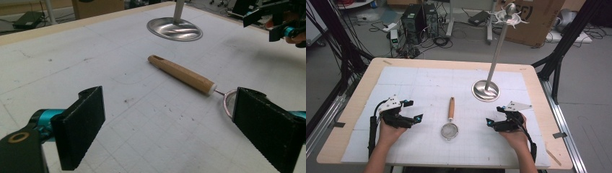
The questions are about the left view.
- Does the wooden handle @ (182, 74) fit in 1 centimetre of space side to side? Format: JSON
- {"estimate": false}
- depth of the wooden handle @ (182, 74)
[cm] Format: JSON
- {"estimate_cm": 24.3}
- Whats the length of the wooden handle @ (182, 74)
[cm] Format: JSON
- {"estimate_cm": 12.0}
